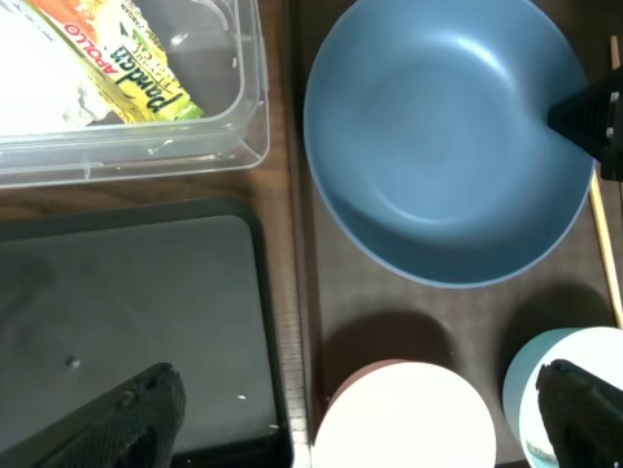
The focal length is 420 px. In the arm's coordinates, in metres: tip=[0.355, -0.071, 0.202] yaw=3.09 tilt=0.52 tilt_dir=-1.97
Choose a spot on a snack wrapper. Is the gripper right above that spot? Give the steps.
Snack wrapper: pixel (101, 26)
Spot straight below the gripper: (299, 291)
Offset right in the image ≈ -0.119 m
Offset up in the image ≈ 0.156 m
Image right, in the arm's axes = (cos(yaw), sin(yaw)) = (cos(3.09), sin(3.09)) = (-0.999, 0.052)
Image up, in the arm's axes = (-sin(yaw), cos(yaw)) = (-0.052, -0.999)
Move = offset right × image right + offset up × image up = -0.119 × (-0.999, 0.052) + 0.156 × (-0.052, -0.999) = (0.111, -0.162) m
New position = tip + move = (0.355, -0.071) + (0.111, -0.162) = (0.466, -0.233) m
Distance to move = √(0.111² + (-0.162)²) = 0.196 m
Lined up (within 0.02 m)? 0.196 ≥ 0.02, so no
